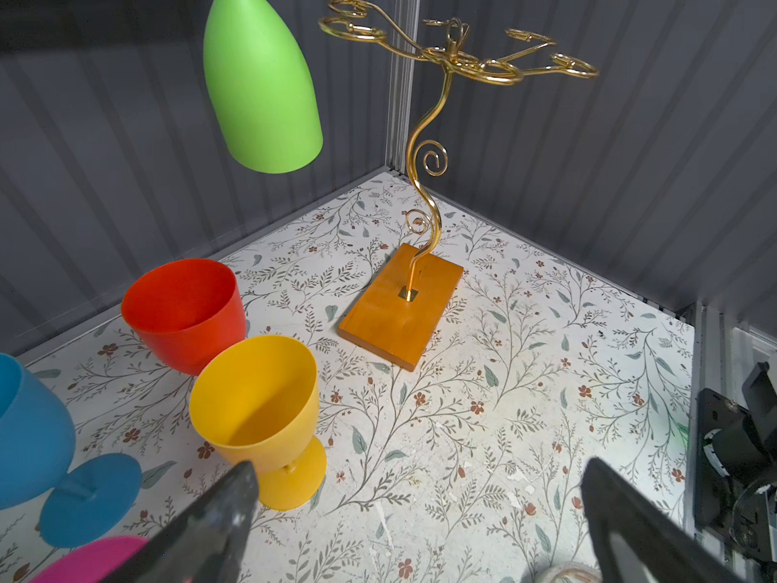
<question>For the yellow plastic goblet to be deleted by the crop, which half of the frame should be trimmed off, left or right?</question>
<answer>left</answer>
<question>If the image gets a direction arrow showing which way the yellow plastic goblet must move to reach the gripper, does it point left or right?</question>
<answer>right</answer>
